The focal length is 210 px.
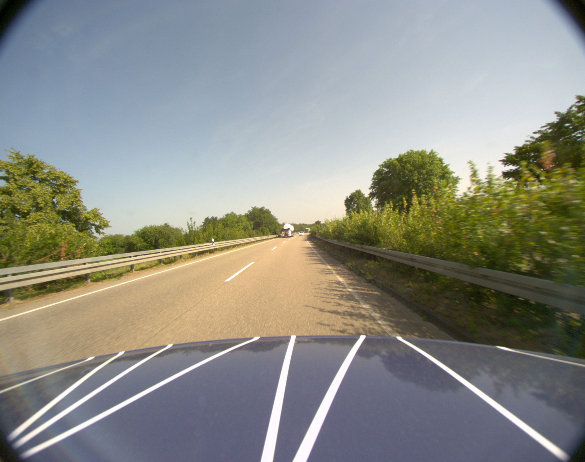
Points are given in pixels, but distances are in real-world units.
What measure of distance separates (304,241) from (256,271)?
23.7m

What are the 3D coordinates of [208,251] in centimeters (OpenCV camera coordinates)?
(-725, 155, 1752)

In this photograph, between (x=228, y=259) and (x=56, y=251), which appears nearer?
(x=56, y=251)

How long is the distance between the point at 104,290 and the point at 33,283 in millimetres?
1516

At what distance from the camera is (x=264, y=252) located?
680 inches

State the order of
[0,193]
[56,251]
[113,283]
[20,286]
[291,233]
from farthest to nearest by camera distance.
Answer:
[291,233]
[0,193]
[56,251]
[113,283]
[20,286]

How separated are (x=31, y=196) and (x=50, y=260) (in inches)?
287

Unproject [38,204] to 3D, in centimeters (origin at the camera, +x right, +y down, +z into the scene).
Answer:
(-1588, -180, 1279)

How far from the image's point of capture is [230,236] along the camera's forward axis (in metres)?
29.1

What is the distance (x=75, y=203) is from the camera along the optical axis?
14018 millimetres

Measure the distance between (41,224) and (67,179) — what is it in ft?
11.7

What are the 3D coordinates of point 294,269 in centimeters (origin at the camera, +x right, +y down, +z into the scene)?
(4, 159, 904)

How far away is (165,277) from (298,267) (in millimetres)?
5539

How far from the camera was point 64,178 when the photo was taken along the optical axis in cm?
1379

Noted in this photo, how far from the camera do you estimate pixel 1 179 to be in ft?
42.3

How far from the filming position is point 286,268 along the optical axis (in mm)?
9459

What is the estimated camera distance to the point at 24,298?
600 cm

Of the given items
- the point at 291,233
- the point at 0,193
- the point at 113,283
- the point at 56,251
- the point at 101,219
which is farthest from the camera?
the point at 291,233

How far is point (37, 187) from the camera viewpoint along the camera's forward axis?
12586mm

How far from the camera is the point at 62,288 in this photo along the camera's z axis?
6.92 metres

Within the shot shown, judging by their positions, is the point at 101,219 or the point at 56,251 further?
the point at 101,219

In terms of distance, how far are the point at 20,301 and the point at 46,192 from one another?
429 inches

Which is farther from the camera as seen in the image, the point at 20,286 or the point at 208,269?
the point at 208,269
